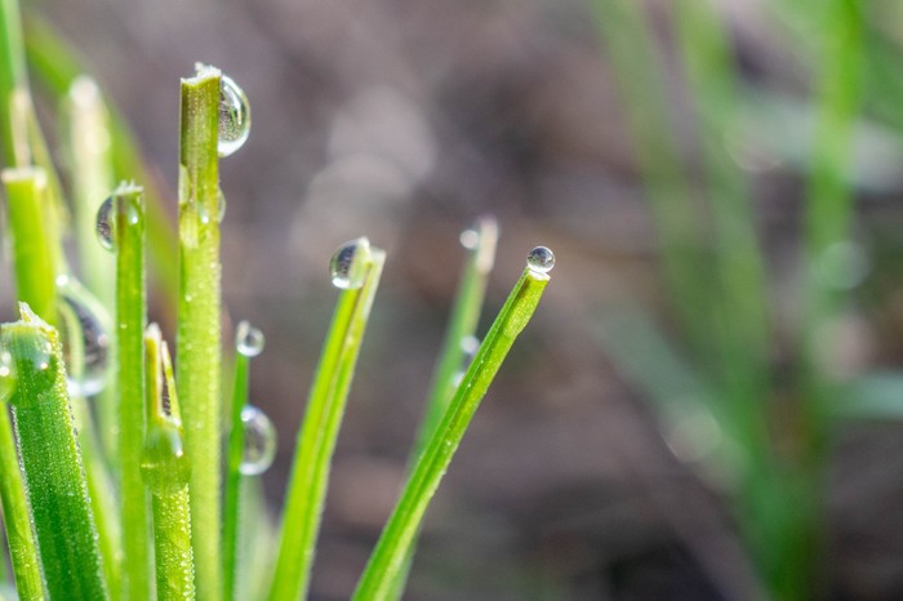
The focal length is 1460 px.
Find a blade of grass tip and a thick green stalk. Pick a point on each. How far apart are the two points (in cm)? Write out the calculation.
Blade of grass tip: at (87, 212), depth ≈ 7.0 cm
Thick green stalk: at (454, 346), depth ≈ 6.4 cm
Gap in the image plane ≈ 1.9 cm
Depth gap = 7.0 − 6.4 = 0.6 cm
Distance = √(gap in the image plane² + depth gap²) = √(1.9² + 0.6²) = 2.0 cm
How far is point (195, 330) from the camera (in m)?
0.053
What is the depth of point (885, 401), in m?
0.099
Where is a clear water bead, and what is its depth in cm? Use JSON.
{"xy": [83, 338], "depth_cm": 6.1}
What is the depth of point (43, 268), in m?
0.059
